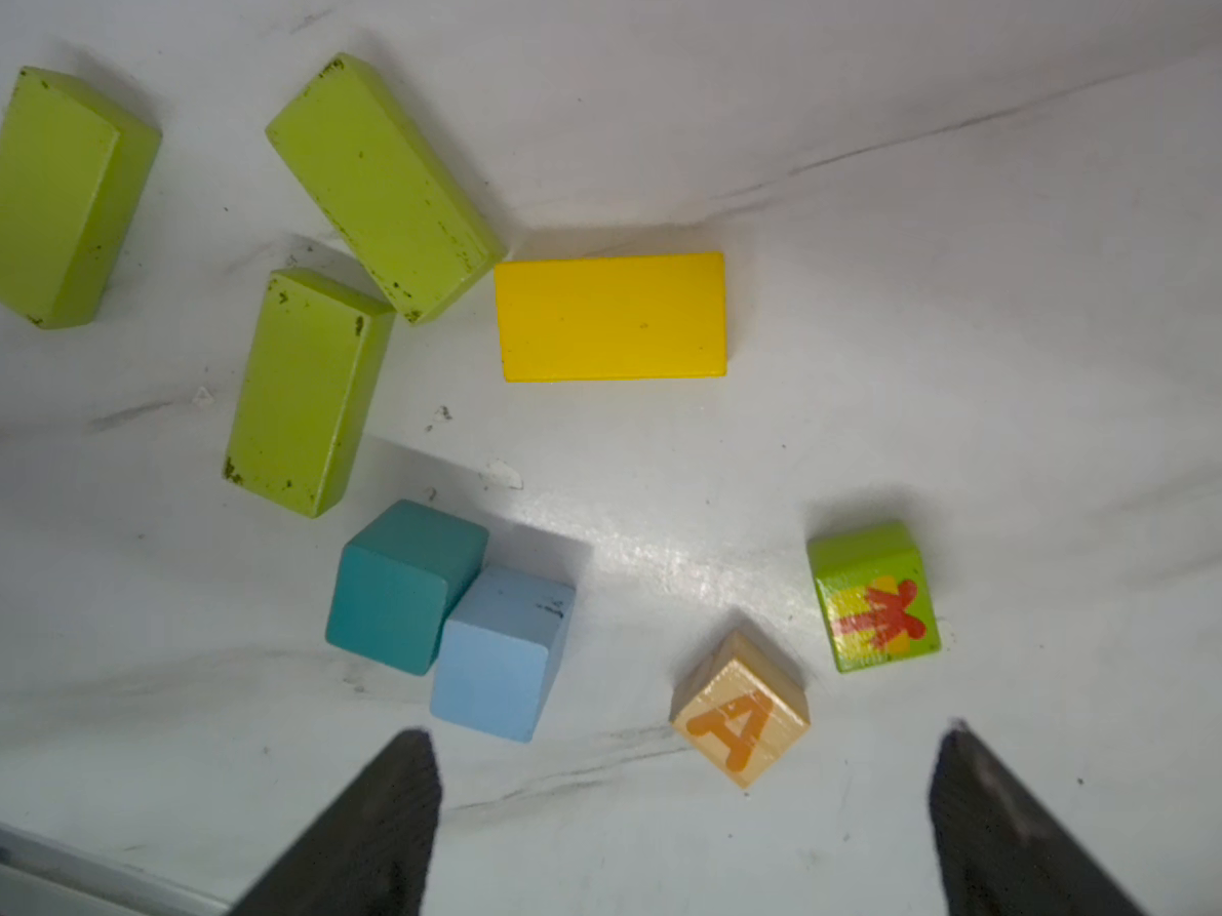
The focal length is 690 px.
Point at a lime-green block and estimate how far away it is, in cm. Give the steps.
Pixel: (72, 150)
Opposite edges: (14, 311), (96, 91)
Apparent size = √((96 - 14)² + (311 - 91)²) = 235 px
Actual size ≈ 6.3 cm
Depth = focal length × actual size / apparent size = 690 × 6.3 / 235 = 18.5 cm
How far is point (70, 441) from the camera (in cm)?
21.7
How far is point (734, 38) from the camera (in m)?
0.178
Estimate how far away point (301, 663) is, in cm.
22.6
